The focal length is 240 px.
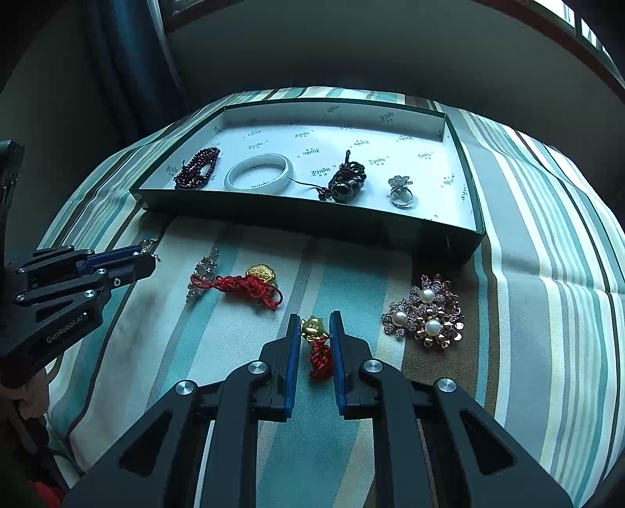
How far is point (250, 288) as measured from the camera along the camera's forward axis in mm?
148

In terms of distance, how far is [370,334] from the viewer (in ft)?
0.435

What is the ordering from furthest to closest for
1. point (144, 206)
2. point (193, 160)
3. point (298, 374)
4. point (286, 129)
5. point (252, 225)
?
point (286, 129) > point (193, 160) > point (144, 206) > point (252, 225) > point (298, 374)

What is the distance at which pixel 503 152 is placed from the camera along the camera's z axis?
0.841 feet

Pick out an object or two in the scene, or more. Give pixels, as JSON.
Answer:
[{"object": "striped cloth", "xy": [527, 312]}]

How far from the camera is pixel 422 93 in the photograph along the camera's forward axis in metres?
0.455

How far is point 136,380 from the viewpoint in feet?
0.401

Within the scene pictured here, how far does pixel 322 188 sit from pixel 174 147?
21.1 centimetres

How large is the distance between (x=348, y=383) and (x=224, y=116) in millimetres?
395

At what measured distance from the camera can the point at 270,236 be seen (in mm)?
181

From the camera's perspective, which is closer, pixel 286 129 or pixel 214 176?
pixel 214 176

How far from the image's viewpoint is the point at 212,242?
18.4cm

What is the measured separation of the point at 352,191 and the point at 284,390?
15.6 centimetres

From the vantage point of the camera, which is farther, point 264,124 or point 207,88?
point 207,88

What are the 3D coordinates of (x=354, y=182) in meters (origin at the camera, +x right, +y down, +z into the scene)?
(0.032, -0.065, 0.188)

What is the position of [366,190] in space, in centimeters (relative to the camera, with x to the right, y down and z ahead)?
(4.5, -6.2, 19.9)

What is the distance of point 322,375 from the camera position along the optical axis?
0.390 feet

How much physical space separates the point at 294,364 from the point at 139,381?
0.135 m
